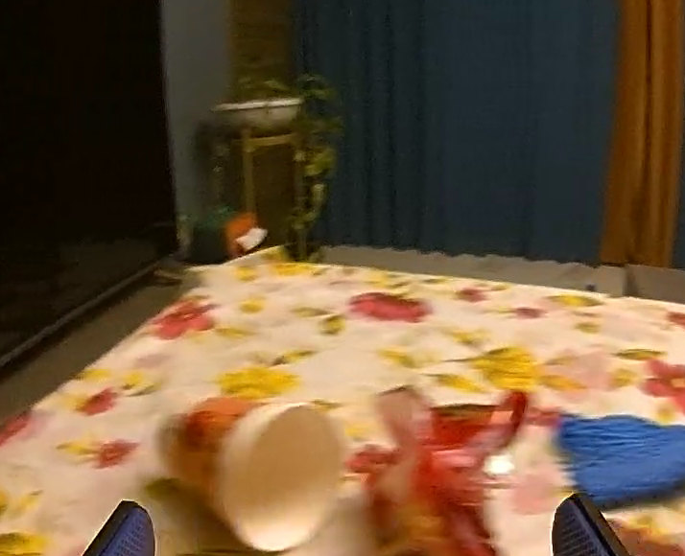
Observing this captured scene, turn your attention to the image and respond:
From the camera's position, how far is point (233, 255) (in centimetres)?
180.9

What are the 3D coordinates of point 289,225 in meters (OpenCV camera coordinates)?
(-0.198, -0.197, 2.181)

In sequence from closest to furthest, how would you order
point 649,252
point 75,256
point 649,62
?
1. point 75,256
2. point 649,62
3. point 649,252

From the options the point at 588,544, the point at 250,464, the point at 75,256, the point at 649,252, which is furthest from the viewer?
the point at 649,252

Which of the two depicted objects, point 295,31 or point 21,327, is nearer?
point 21,327

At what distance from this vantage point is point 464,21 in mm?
2778

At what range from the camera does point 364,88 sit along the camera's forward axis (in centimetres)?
302.4

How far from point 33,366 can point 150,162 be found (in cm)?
67.2

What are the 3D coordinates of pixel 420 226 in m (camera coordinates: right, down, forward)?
(0.420, -0.282, 3.157)

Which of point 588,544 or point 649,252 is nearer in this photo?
point 588,544

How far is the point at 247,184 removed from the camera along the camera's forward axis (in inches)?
81.71

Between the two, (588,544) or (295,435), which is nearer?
(588,544)

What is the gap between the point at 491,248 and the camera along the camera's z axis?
3071 millimetres

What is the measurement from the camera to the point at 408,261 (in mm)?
3048

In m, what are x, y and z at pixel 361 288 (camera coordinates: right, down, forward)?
(0.019, 0.010, 0.610)

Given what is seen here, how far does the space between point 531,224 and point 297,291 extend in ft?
8.564

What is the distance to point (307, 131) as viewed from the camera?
2.139m

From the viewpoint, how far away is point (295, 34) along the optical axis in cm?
304.0

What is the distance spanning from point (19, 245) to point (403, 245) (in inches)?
90.51

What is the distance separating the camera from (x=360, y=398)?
1.315ft

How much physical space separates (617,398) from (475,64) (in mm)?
2767

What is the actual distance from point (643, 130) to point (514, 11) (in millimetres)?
889

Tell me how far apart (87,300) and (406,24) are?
2227 mm
